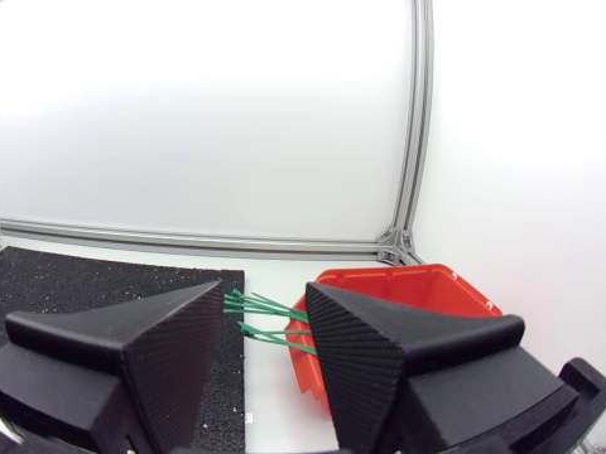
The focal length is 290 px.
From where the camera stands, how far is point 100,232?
543mm

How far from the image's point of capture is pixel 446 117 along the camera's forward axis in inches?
20.62

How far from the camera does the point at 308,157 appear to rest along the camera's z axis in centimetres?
61.4

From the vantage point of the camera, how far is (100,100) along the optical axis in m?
0.47

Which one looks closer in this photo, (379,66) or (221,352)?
(221,352)

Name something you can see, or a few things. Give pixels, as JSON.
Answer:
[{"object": "ties", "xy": [261, 308]}]

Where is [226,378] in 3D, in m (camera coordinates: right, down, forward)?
(-0.084, 0.179, 0.293)

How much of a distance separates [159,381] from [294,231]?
0.61 m

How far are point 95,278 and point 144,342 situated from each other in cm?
49.6

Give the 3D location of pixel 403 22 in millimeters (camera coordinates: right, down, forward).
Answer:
(260, -485, 533)

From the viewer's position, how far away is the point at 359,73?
0.57m

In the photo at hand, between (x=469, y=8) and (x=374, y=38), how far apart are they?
0.24m

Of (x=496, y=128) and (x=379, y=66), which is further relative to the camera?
(x=379, y=66)

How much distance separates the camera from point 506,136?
36.8 cm

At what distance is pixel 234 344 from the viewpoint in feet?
1.15

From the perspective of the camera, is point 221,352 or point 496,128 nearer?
point 221,352

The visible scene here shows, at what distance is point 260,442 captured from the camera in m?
0.23

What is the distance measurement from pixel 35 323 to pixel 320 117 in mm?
613
